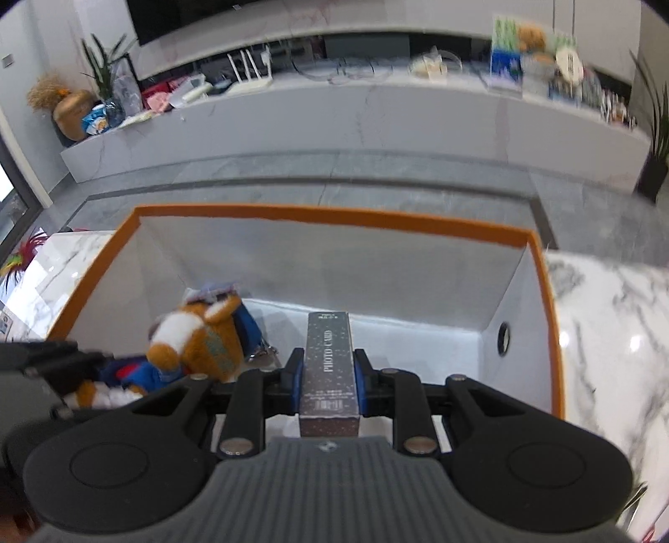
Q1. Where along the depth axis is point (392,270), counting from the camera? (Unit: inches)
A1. Roughly 7.9 inches.

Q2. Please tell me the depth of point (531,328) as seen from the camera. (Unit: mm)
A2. Roughly 133 millimetres.

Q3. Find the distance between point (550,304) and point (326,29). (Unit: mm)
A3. Roughly 1426 millimetres.

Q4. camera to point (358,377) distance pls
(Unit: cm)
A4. Roughly 10.6 centimetres.

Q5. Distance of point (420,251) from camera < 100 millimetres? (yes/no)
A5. No.

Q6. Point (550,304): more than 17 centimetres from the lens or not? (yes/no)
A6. No.

